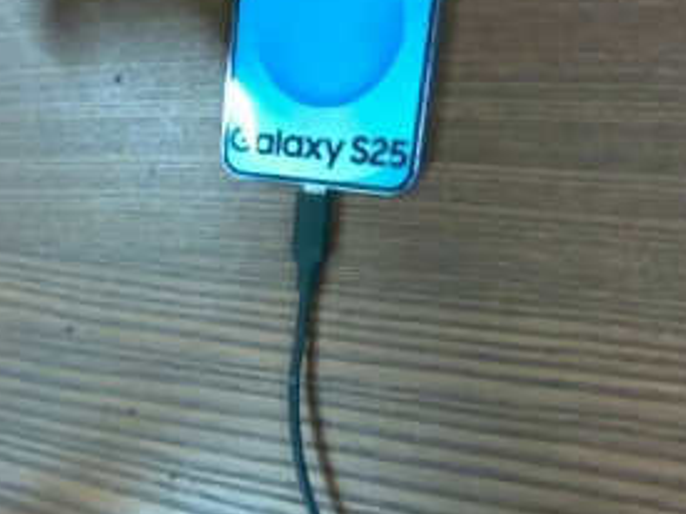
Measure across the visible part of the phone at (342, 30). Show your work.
Real size ~ 6.8 cm
Edge pixels: (234, 20), (435, 40)
Size in the image = sqrt((435 - 234)**2 + (40 - 20)**2) = 202 px
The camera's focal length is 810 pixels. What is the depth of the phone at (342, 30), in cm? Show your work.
Distance = focal length * real size / size in the image = 810 * 6.8 / 202 = 27.3 cm
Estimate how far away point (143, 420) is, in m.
0.326
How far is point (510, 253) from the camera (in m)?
0.256
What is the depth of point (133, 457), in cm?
33.1
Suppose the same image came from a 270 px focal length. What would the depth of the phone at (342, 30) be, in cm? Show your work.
Distance = focal length * real size / size in the image = 270 * 6.8 / 202 = 9.1 cm
